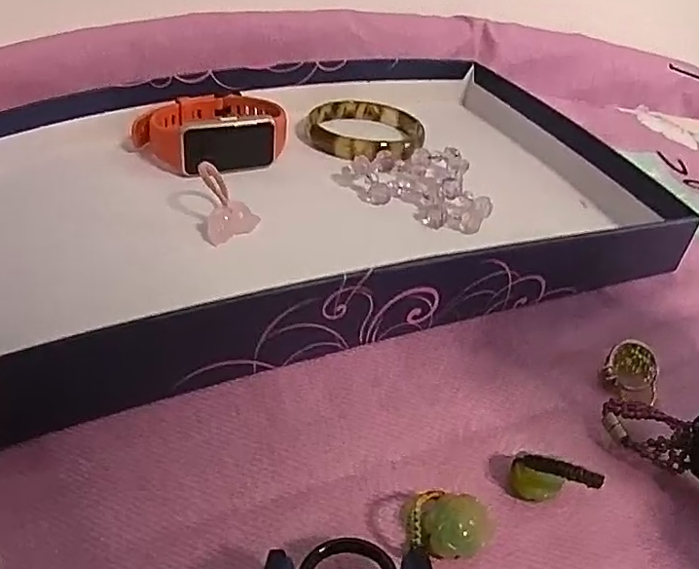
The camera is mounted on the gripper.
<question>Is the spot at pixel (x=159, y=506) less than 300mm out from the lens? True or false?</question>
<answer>True.</answer>
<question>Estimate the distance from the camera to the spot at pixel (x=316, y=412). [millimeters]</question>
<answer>~166mm.</answer>
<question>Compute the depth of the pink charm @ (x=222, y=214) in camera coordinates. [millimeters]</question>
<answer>~229mm.</answer>
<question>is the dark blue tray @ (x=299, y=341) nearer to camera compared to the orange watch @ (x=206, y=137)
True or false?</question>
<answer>True.</answer>
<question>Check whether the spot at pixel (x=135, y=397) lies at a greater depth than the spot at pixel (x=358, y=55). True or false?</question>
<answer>False.</answer>
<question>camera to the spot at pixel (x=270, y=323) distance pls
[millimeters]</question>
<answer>~164mm.</answer>
